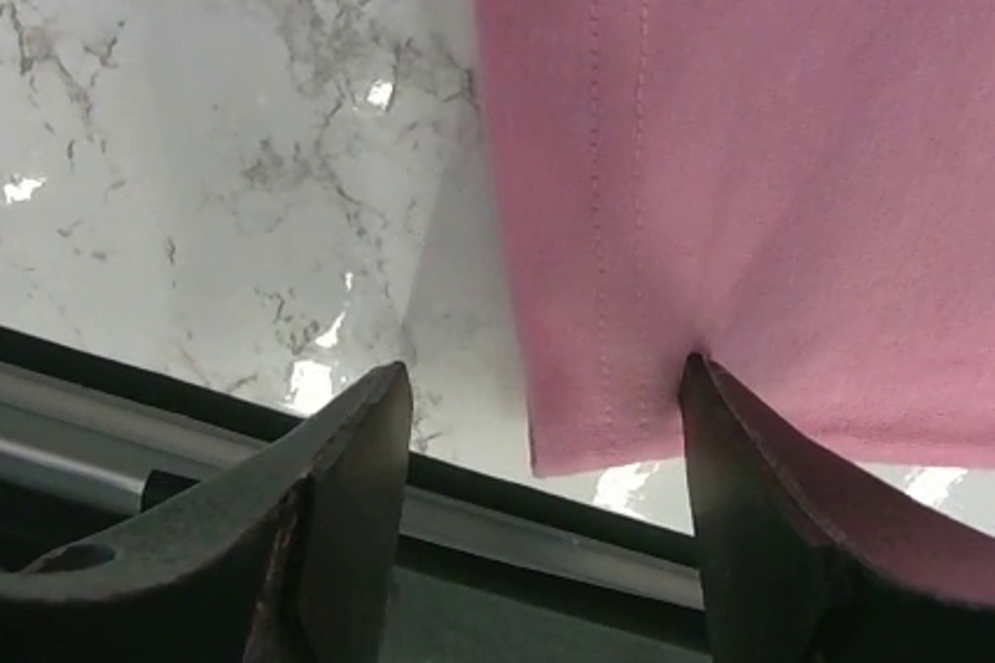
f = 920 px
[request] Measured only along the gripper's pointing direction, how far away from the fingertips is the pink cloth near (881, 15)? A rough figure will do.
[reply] 2 cm.
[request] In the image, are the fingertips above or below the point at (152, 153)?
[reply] Below.
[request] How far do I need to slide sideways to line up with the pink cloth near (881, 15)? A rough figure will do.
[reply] 4 cm to the right.
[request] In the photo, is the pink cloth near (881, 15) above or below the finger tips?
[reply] Above.
